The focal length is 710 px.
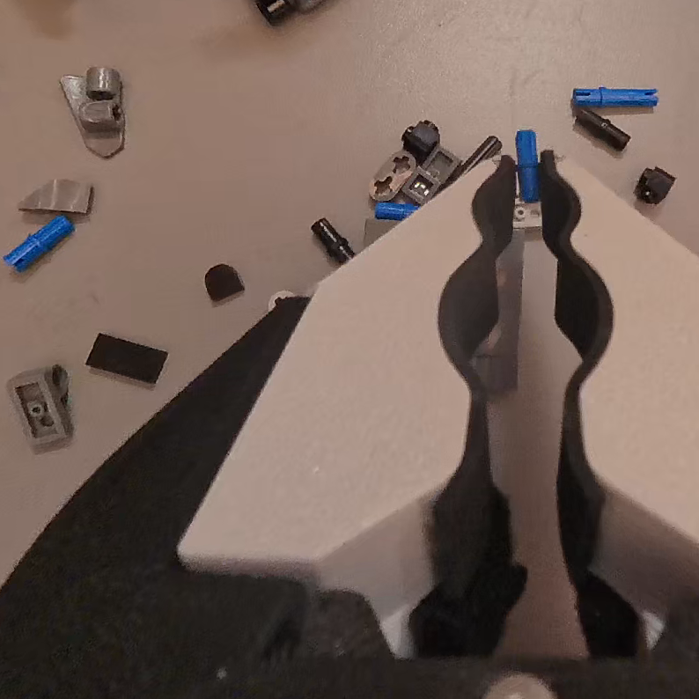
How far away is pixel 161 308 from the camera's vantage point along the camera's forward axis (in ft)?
0.63

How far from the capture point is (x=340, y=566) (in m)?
0.07

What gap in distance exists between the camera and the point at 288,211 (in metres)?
0.19

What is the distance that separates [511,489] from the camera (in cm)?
17.8

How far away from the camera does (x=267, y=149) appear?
7.60 inches

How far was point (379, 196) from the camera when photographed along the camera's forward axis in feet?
0.60

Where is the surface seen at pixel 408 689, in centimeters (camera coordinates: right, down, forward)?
(0.5, 2.4, 5.6)

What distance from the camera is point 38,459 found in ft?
0.64

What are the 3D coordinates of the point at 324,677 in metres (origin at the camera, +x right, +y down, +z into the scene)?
(-0.001, 0.023, 0.058)

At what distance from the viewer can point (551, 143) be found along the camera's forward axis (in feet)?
0.60

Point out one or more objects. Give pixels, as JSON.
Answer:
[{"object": "small blue plastic pin", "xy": [526, 164]}]
